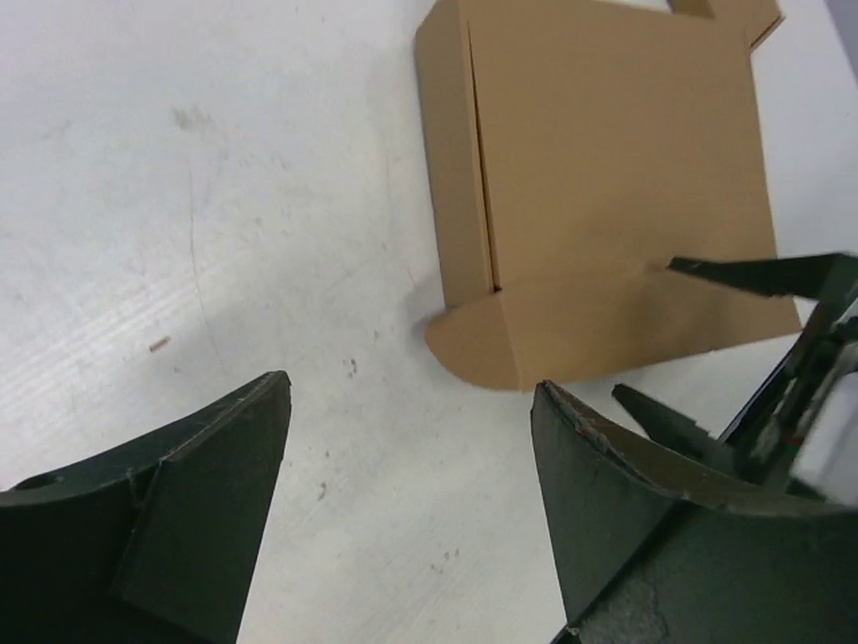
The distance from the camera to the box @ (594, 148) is 33.4cm.
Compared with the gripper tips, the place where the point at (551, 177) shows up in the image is higher.
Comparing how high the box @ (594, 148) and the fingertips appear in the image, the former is higher.
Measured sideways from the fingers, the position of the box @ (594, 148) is 10.9cm right.
